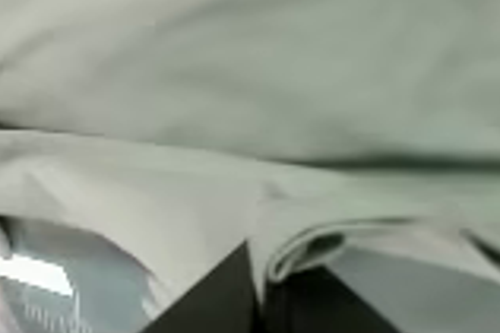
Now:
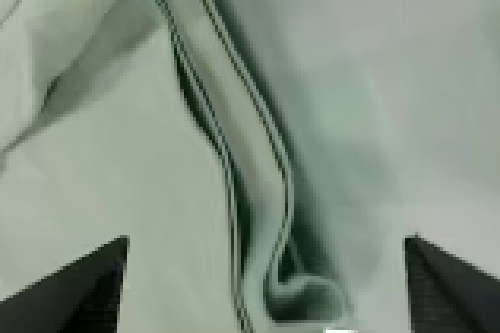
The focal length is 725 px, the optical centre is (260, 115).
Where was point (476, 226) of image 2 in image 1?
out of view
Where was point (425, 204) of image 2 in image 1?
out of view
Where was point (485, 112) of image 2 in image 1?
out of view
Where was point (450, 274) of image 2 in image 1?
on the gripper
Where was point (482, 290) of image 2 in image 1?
on the gripper
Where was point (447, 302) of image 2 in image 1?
on the gripper
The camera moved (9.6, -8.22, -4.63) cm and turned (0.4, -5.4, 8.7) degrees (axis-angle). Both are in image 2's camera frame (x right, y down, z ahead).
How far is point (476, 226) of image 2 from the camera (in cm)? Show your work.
Match in image 1: out of view, so can't triangulate
Depth by eye ≈ 18.9 cm
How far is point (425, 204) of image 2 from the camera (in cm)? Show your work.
Match in image 1: out of view, so can't triangulate
Depth by eye ≈ 19.8 cm
